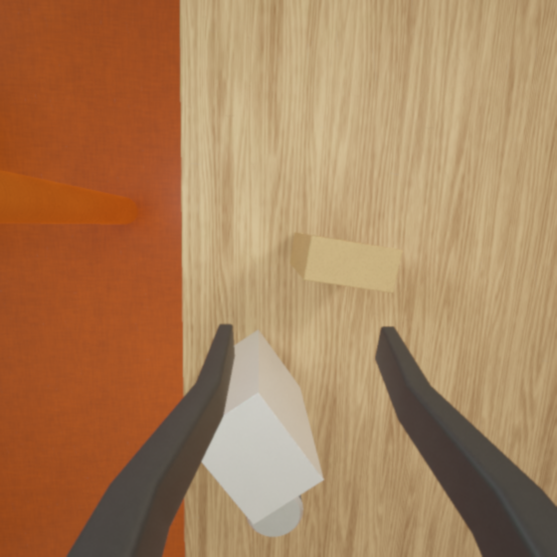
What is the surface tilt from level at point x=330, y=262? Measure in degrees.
0
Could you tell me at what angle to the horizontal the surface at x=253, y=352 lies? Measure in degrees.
90
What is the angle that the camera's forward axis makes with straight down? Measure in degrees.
10
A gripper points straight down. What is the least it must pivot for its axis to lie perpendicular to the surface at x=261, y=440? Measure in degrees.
0
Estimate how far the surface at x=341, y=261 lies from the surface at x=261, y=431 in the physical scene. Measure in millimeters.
171
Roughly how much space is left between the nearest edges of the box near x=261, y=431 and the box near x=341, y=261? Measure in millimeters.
104
